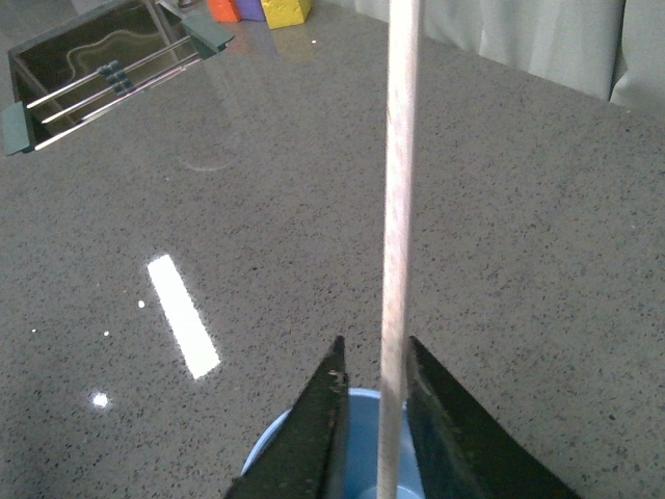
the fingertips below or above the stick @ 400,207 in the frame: Below
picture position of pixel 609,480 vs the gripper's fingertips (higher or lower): Lower
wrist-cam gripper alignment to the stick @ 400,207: Right by 0.2 inches; up by 1.4 inches
